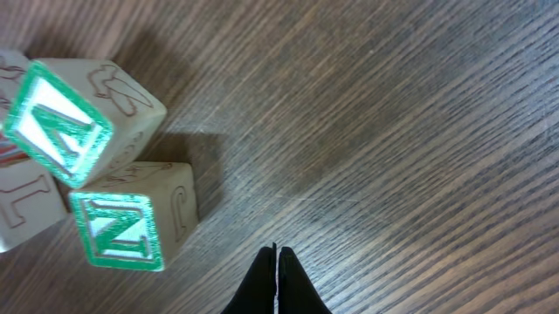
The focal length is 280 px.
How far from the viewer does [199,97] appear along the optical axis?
0.10 m

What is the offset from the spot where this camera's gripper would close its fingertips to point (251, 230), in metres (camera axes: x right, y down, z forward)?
(-0.010, -0.003, 0.026)

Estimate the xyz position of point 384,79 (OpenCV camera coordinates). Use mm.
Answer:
(36, -25, 94)

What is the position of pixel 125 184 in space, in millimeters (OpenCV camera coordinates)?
(-51, 9, 95)

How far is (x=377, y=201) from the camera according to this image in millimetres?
108

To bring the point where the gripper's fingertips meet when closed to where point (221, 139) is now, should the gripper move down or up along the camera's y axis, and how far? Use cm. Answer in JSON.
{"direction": "up", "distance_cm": 4.2}

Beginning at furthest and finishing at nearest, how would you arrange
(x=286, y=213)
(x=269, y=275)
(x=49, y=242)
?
(x=49, y=242)
(x=286, y=213)
(x=269, y=275)

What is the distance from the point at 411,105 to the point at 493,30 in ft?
0.10

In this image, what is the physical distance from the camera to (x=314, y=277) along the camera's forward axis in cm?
12.3

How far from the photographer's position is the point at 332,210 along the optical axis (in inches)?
4.40

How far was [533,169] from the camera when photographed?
9.5cm

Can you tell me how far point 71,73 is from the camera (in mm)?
83

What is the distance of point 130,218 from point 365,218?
3.31 inches

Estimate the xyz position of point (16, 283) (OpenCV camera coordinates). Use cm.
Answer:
(-14.3, 7.0, 15.4)

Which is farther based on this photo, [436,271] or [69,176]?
[436,271]

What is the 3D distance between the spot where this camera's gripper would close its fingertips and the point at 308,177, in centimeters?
3.3

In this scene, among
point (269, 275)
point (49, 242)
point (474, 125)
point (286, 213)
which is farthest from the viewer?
point (49, 242)

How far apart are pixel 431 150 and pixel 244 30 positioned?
77mm

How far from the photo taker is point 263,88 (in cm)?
10.1

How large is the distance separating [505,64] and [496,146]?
27 mm

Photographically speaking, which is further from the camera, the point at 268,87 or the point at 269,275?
the point at 268,87

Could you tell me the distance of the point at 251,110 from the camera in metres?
0.10

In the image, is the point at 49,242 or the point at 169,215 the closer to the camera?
the point at 169,215

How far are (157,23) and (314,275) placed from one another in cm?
11.7

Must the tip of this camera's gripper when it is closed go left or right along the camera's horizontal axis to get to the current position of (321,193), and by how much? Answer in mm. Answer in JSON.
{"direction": "right", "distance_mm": 18}

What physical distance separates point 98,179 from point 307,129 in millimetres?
76

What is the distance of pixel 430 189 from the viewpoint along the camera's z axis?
103 mm
